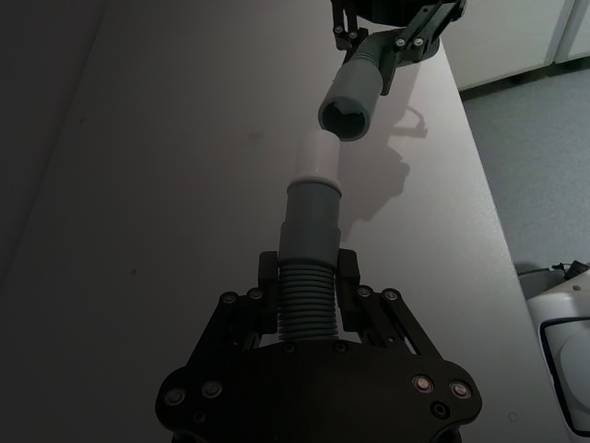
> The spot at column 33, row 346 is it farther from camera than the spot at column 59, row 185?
Nope.
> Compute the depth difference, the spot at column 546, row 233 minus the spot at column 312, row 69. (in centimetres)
About 32.0 cm.
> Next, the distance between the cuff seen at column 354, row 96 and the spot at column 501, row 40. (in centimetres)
About 86.7 cm.
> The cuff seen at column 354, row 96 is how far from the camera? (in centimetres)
About 18.7 cm.
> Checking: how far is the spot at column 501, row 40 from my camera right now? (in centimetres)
About 83.4 cm.
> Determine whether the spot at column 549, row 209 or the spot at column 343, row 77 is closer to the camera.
The spot at column 343, row 77.
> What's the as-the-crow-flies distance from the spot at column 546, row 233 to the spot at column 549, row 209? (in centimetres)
About 6.3 cm.
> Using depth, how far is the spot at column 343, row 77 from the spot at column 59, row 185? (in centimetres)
About 35.3 cm.
